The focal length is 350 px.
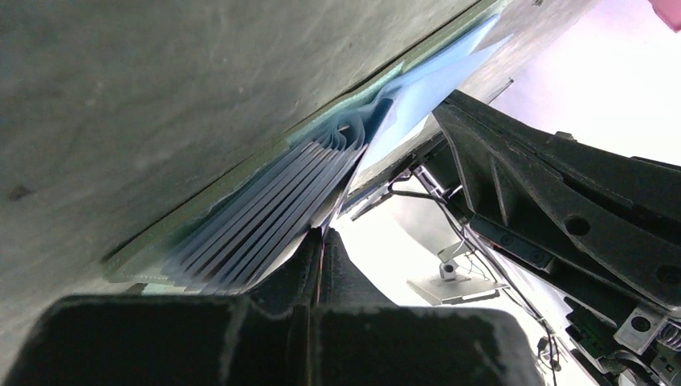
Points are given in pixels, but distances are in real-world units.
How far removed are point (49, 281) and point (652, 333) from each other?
7.89 inches

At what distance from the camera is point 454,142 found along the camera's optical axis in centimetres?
17.8

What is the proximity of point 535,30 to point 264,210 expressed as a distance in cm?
29.0

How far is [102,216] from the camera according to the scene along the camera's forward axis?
6.8cm

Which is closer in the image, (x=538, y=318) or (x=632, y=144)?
(x=632, y=144)

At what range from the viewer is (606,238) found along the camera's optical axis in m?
0.131

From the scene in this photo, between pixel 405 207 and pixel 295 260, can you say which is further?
pixel 405 207

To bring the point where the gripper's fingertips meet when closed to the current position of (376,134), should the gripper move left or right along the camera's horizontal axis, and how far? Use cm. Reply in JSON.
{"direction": "right", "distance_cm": 2.0}

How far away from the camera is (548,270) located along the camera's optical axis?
0.566 feet

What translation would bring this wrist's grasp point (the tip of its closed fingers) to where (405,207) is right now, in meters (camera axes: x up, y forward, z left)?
(-0.029, 1.130, -0.251)

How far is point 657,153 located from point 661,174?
24.86 inches

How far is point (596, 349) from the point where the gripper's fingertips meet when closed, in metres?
0.230

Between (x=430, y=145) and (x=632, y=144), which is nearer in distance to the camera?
(x=430, y=145)

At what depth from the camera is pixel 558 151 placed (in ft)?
0.471

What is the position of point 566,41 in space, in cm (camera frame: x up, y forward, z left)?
(27.1, 60.6, -40.1)

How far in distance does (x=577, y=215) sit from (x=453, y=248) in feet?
3.076

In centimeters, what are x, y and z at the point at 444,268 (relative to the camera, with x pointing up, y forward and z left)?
(-22.1, 103.8, -31.5)

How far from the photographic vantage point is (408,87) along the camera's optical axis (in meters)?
0.129

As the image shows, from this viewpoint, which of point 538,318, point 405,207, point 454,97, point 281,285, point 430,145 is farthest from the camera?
point 405,207

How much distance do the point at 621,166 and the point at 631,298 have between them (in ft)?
0.194

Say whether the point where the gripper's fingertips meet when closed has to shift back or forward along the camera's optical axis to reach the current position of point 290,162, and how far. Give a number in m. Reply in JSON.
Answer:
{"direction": "back", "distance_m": 0.043}

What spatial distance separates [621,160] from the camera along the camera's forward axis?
13.6 cm

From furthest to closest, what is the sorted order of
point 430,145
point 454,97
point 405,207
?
point 405,207
point 430,145
point 454,97

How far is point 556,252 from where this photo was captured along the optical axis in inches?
6.42

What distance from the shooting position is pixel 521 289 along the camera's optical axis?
0.837 m

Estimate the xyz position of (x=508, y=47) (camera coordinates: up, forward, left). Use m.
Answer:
(0.107, 0.250, -0.123)
